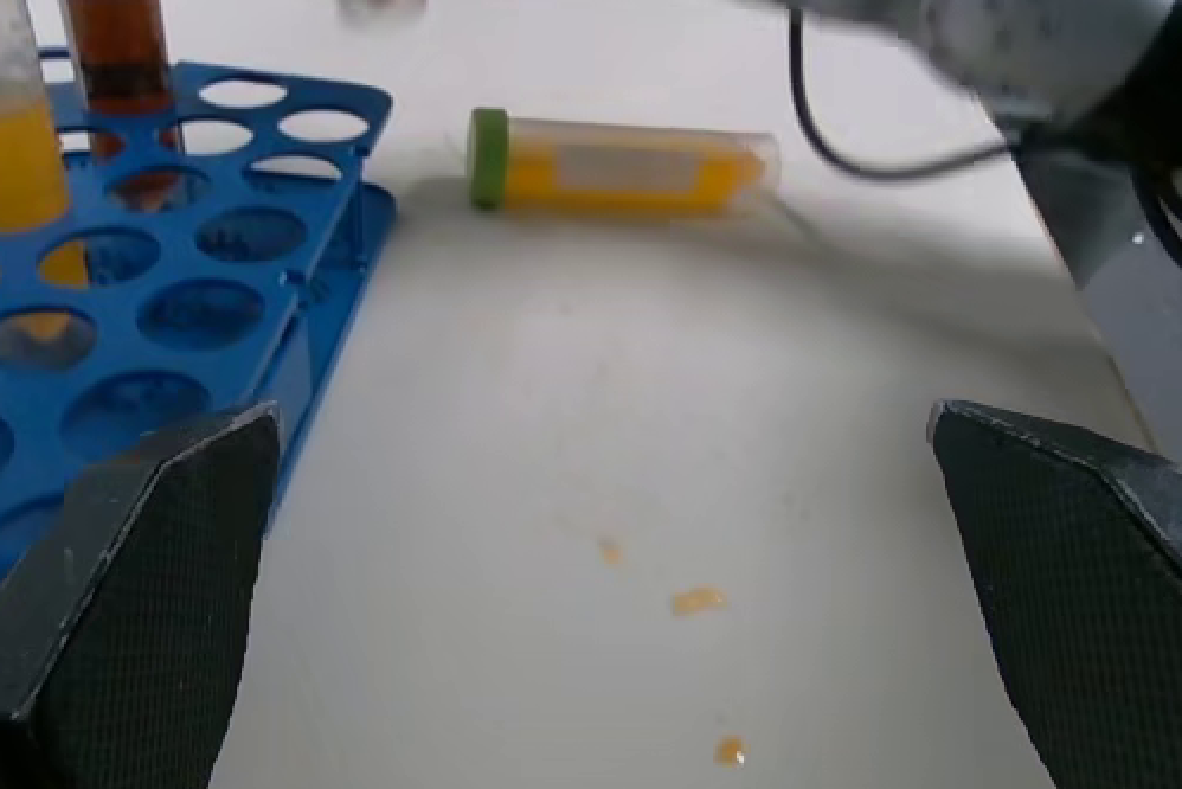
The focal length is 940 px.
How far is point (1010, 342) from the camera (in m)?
0.312
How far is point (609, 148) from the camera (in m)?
0.345
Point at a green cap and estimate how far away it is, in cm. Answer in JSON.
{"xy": [489, 159], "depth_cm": 33.7}
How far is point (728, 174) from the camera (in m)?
0.359
